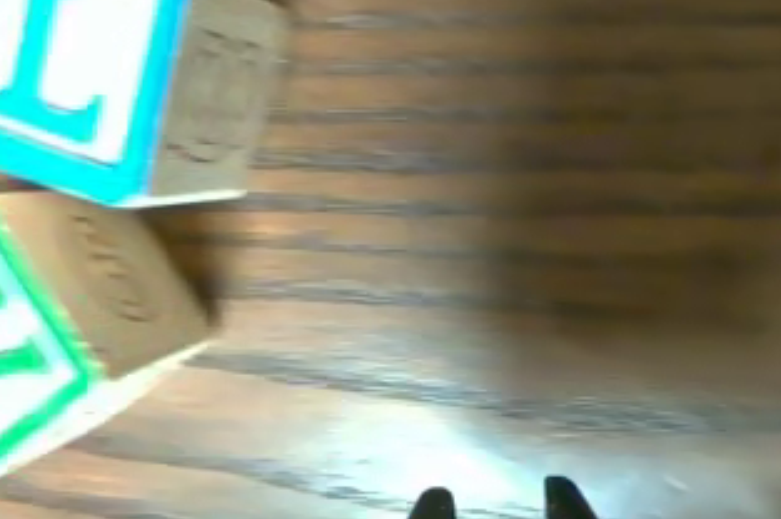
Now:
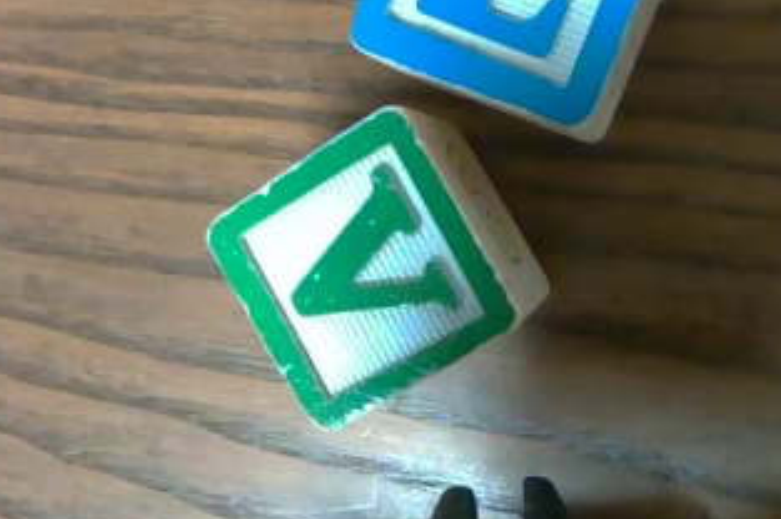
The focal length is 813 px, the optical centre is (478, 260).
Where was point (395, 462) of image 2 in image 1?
[107, 500]
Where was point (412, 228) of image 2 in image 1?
[5, 305]
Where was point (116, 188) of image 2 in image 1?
out of view
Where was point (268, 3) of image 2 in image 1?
out of view
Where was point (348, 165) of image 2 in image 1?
out of view
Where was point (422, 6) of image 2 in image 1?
out of view
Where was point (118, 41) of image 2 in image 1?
out of view
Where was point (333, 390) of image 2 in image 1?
out of view
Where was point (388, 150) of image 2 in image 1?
out of view
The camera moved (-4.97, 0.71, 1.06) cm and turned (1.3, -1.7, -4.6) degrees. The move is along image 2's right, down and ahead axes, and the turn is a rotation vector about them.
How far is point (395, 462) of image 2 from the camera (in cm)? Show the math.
Same point in image 1: (107, 500)
Lens distortion: small
With the camera's turn undone = (107, 500) rotated by (-1.3, 1.7, 4.6) degrees = (115, 487)
Disparity in x = 115 - 395 = -280 px
Pixels from centre = 115 - 478 = -363 px
Depth = (focal length × move right - pixels from centre × move ahead) / disparity = (813 × (-4.97) - (-363) × 1.06) / (-280) = (-4040.61 - (-384.78)) / (-280) = -3655.83 / (-280) = 13.1 cm
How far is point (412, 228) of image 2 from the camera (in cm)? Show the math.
Same point in image 1: (5, 305)
Lens distortion: small
With the camera's turn undone = (5, 305) rotated by (-1.3, 1.7, 4.6) degrees = (34, 286)
Disparity in x = 34 - 412 = -378 px
Pixels from centre = 34 - 478 = -444 px
Depth = (focal length × move right - pixels from centre × move ahead) / disparity = (813 × (-4.97) - (-444) × 1.06) / (-378) = (-4040.61 - (-470.64)) / (-378) = -3569.97 / (-378) = 9.4 cm
